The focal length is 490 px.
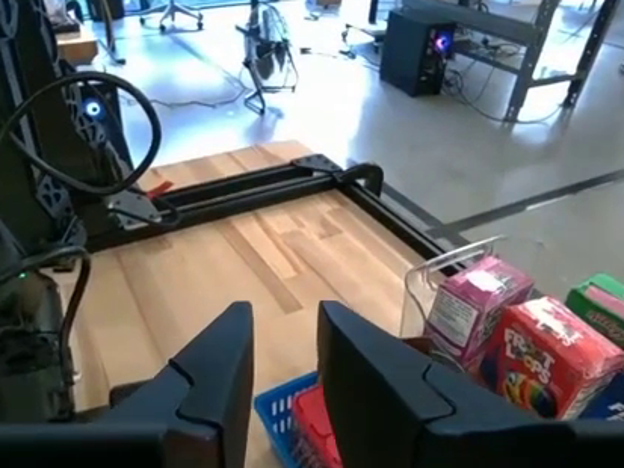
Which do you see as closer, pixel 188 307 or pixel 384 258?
pixel 188 307

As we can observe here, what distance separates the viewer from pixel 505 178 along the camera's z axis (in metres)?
2.70

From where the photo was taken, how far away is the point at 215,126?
305.1cm

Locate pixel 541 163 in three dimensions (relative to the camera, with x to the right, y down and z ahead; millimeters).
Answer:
(1241, -382, 2874)

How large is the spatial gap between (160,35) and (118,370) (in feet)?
16.07

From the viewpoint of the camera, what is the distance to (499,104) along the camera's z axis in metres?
3.46

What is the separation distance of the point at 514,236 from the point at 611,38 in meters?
3.59

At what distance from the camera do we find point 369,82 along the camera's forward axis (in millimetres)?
3836

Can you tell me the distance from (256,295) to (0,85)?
1.103ft

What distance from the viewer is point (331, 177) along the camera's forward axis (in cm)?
76.5

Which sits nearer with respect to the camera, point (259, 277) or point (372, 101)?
point (259, 277)

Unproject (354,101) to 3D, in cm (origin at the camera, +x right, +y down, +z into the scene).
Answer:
(28.1, -91.6, 350.5)

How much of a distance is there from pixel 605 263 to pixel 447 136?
1242mm

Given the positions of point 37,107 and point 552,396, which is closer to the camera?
point 552,396

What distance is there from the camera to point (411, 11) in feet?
11.64

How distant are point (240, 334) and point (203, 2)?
5646 mm

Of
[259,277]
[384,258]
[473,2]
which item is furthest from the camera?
[473,2]

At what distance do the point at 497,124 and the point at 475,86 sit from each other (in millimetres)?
466

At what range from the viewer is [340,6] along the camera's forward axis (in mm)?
5421

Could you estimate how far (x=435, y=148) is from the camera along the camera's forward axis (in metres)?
2.98

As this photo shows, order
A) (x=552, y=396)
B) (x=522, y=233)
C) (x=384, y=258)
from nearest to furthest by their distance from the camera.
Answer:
(x=552, y=396)
(x=384, y=258)
(x=522, y=233)

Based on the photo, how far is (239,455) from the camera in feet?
0.27

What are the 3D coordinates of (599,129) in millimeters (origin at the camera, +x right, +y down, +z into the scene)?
(1764, -649, 3305)
